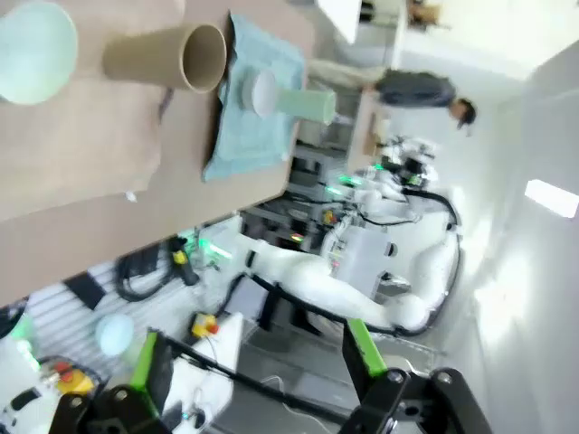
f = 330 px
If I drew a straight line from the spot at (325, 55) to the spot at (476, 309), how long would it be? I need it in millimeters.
3459 millimeters.
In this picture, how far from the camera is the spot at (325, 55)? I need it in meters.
3.519 meters.
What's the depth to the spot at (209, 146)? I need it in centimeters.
68.3 centimeters.
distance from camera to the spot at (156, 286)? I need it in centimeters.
87.4 centimeters.
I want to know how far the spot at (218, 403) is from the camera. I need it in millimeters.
1387 millimeters.
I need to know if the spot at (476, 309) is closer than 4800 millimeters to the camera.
Yes.
